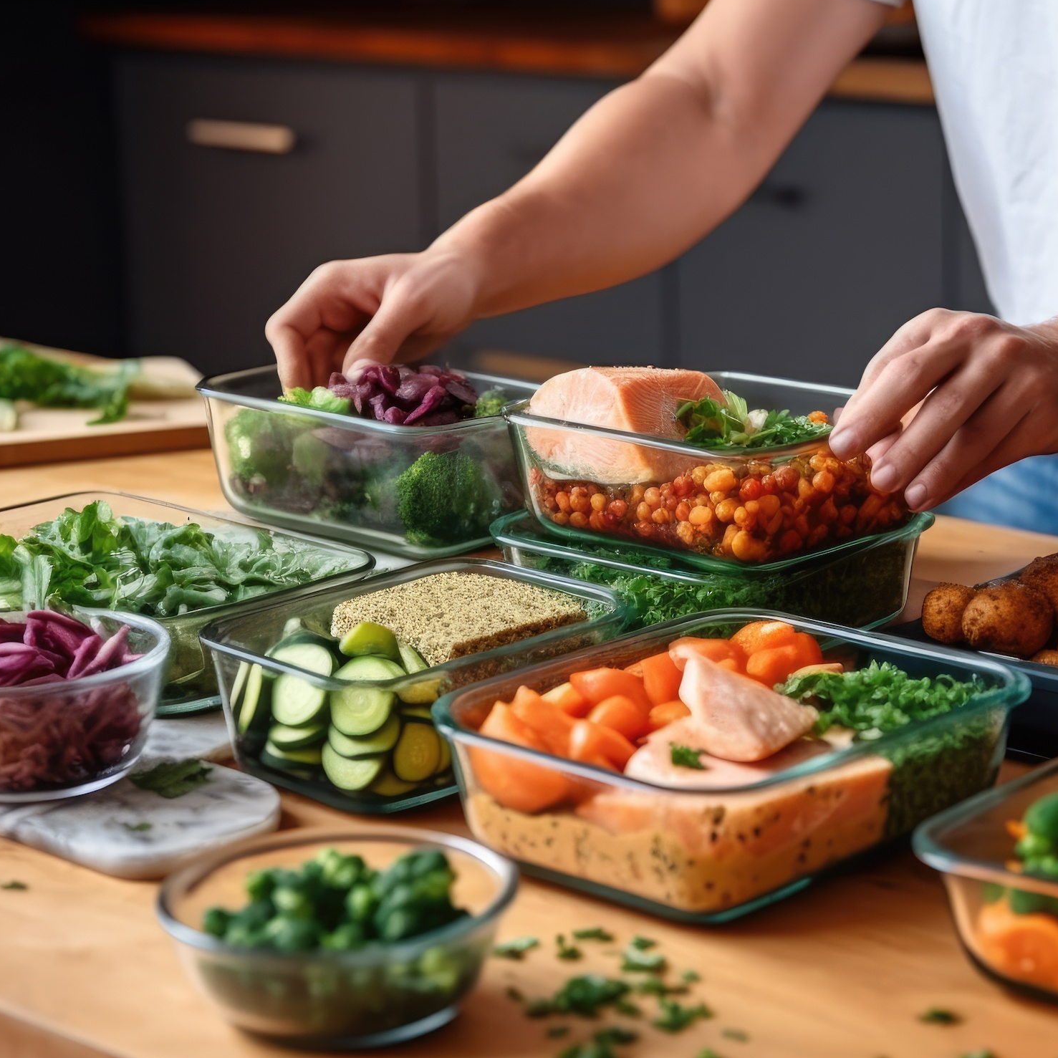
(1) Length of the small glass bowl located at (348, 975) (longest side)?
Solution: Around 0.13 m, longest side.
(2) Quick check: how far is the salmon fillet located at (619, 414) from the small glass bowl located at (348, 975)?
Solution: I'd say 0.46 m.
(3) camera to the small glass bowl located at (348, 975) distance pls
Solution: That's 1.08 m.
